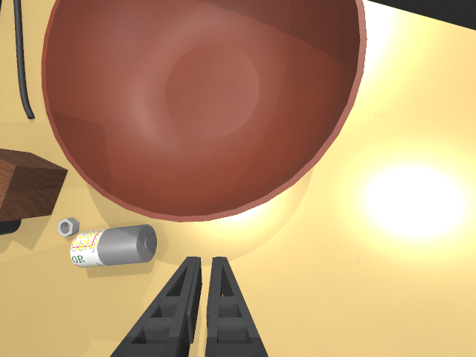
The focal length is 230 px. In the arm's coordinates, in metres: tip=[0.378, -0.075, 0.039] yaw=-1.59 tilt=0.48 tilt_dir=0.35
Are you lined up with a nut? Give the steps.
Nut: pixel (65, 227)
Spot straight below the gripper: (235, 236)
Gap right in the image ≈ -0.137 m
Gap up in the image ≈ 0.000 m
Image right, in the arm's axes = (cos(yaw), sin(yaw)) = (cos(-1.59), sin(-1.59)) = (-0.019, -1.000)
Image up, in the arm's axes = (-sin(yaw), cos(yaw)) = (1.000, -0.019)
Move = gap right × image right + gap up × image up = -0.137 × (-0.019, -1.000) + 0.000 × (1.000, -0.019) = (0.003, 0.137) m
New position = tip + move = (0.378, -0.075) + (0.003, 0.137) = (0.381, 0.062) m
Distance to move = √(0.003² + 0.137²) = 0.137 m
Lined up (within 0.02 m)? 0.137 ≥ 0.02, so no
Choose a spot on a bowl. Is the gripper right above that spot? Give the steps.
Bowl: pixel (199, 97)
Spot straight below the gripper: (235, 236)
Gap right in the image ≈ -0.026 m
Gap up in the image ≈ 0.101 m
Image right, in the arm's axes = (cos(yaw), sin(yaw)) = (cos(-1.59), sin(-1.59)) = (-0.019, -1.000)
Image up, in the arm's axes = (-sin(yaw), cos(yaw)) = (1.000, -0.019)
Move = gap right × image right + gap up × image up = -0.026 × (-0.019, -1.000) + 0.101 × (1.000, -0.019) = (0.101, 0.024) m
New position = tip + move = (0.378, -0.075) + (0.101, 0.024) = (0.479, -0.051) m
Distance to move = √(0.101² + 0.024²) = 0.104 m
Lined up (within 0.02 m)? 0.104 ≥ 0.02, so no
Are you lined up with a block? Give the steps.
Block: pixel (27, 185)
Spot straight below the gripper: (235, 236)
Gap right in the image ≈ -0.143 m
Gap up in the image ≈ 0.034 m
Image right, in the arm's axes = (cos(yaw), sin(yaw)) = (cos(-1.59), sin(-1.59)) = (-0.019, -1.000)
Image up, in the arm's axes = (-sin(yaw), cos(yaw)) = (1.000, -0.019)
Move = gap right × image right + gap up × image up = -0.143 × (-0.019, -1.000) + 0.034 × (1.000, -0.019) = (0.037, 0.142) m
New position = tip + move = (0.378, -0.075) + (0.037, 0.142) = (0.415, 0.067) m
Distance to move = √(0.037² + 0.142²) = 0.147 m
Lined up (within 0.02 m)? 0.147 ≥ 0.02, so no
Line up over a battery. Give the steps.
Battery: pixel (114, 246)
Spot straight below the gripper: (235, 236)
Gap right in the image ≈ -0.076 m
Gap up in the image ≈ -0.004 m
Image right, in the arm's axes = (cos(yaw), sin(yaw)) = (cos(-1.59), sin(-1.59)) = (-0.019, -1.000)
Image up, in the arm's axes = (-sin(yaw), cos(yaw)) = (1.000, -0.019)
Move = gap right × image right + gap up × image up = -0.076 × (-0.019, -1.000) + (-0.004) × (1.000, -0.019) = (-0.003, 0.076) m
New position = tip + move = (0.378, -0.075) + (-0.003, 0.076) = (0.375, 0.001) m
Distance to move = √((-0.003)² + 0.076²) = 0.076 m
Lined up to begin with (within 0.02 m)? 0.076 ≥ 0.02, so no
